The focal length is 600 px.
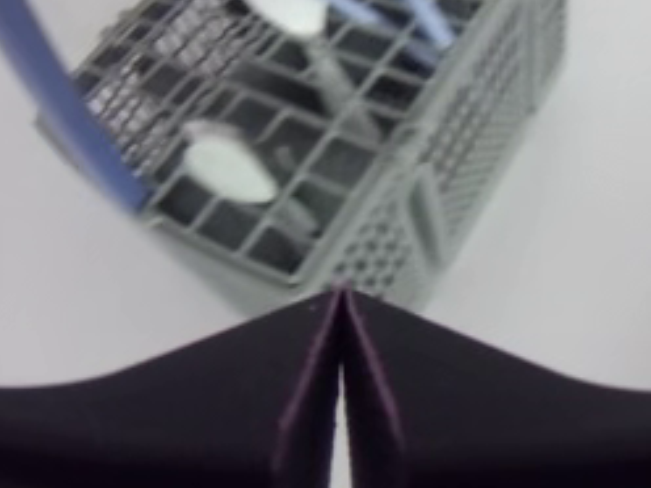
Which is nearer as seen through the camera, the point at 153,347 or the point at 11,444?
the point at 11,444

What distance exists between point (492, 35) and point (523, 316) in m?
0.13

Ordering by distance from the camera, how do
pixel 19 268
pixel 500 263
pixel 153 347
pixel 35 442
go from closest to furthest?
pixel 35 442
pixel 500 263
pixel 153 347
pixel 19 268

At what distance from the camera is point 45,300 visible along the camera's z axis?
1.100 ft

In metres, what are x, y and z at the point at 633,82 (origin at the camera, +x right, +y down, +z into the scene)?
(0.173, -0.085, 0.294)

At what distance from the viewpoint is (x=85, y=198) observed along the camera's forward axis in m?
0.36

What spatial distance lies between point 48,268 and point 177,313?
102mm

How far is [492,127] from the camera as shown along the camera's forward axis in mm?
246

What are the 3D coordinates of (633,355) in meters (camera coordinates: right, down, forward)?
(0.134, 0.054, 0.236)

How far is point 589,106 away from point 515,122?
0.06m

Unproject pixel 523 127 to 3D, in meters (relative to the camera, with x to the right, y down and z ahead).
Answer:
(0.101, -0.058, 0.288)

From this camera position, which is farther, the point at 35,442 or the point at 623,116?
the point at 623,116

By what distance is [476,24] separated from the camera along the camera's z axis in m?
0.20

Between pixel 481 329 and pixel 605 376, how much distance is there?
0.06 m

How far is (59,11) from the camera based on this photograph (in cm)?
48.0

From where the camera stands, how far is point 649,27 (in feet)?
1.00

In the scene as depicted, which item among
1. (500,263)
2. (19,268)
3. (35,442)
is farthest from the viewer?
(19,268)

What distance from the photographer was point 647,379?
0.23 metres

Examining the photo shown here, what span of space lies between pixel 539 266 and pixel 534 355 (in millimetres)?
43

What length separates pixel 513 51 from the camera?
0.23 meters

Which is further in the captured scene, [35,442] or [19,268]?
[19,268]

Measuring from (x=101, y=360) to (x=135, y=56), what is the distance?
172mm

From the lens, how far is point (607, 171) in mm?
277
